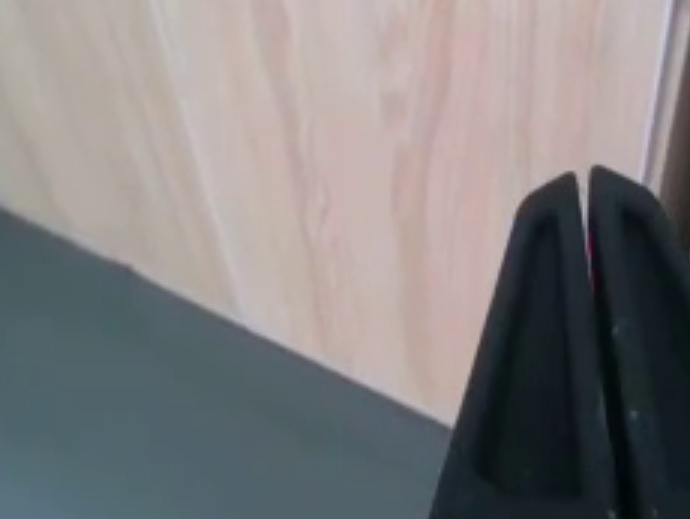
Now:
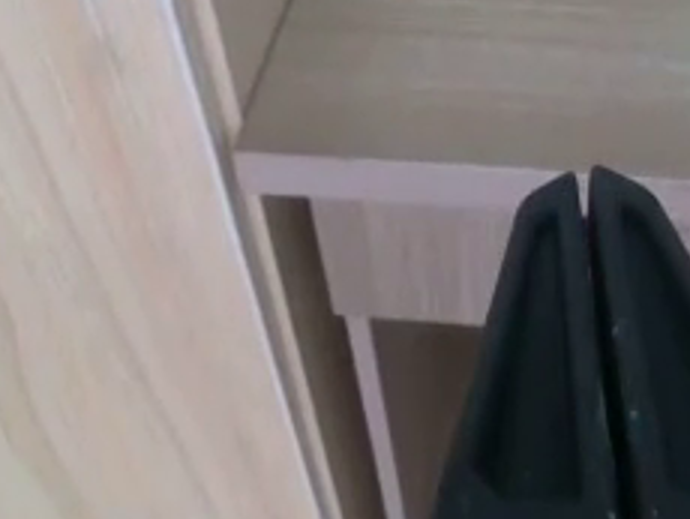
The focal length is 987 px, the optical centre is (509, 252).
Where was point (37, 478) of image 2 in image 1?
[398, 243]
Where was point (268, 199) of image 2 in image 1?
out of view
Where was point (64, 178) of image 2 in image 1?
out of view
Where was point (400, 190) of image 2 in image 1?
out of view
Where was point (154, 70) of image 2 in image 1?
out of view
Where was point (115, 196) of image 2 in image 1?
out of view
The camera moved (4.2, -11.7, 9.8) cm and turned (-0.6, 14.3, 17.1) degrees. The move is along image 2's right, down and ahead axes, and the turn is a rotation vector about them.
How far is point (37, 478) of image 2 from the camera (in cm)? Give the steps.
Same point in image 1: (398, 243)
Lens distortion: too large to triangulate
Depth by eye ~ 69.4 cm
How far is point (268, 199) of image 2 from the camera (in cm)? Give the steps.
Same point in image 1: out of view, so can't triangulate
Depth by eye ~ 48.9 cm
